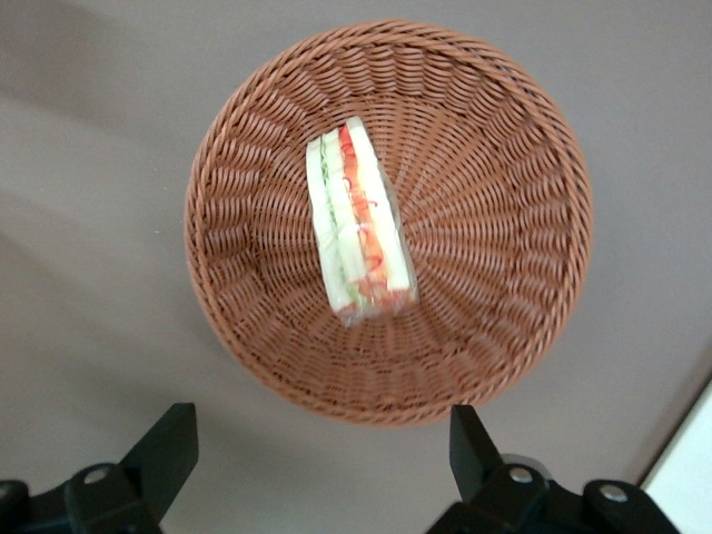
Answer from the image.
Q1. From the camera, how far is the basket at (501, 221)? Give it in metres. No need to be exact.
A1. 0.34 metres

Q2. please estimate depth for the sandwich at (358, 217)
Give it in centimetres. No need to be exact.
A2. 26 centimetres

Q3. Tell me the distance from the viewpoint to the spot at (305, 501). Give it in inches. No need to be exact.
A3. 16 inches

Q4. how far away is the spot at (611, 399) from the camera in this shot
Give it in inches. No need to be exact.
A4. 15 inches

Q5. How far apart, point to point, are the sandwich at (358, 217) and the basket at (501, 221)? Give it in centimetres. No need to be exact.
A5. 14 centimetres

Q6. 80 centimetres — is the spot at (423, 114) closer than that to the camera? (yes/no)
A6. yes

